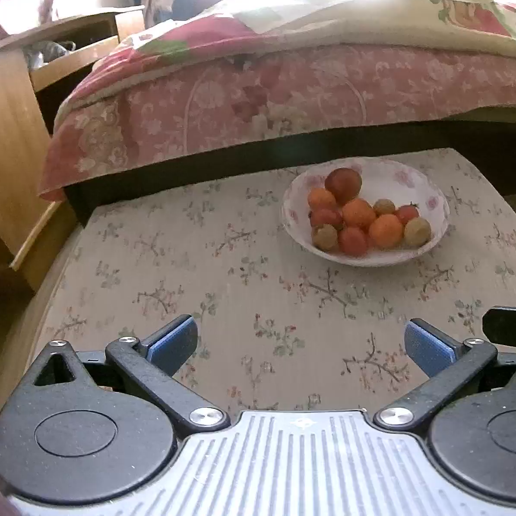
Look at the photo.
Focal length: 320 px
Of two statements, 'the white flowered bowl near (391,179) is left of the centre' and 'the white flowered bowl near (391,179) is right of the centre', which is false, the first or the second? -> the first
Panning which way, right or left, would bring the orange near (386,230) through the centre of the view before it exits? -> right
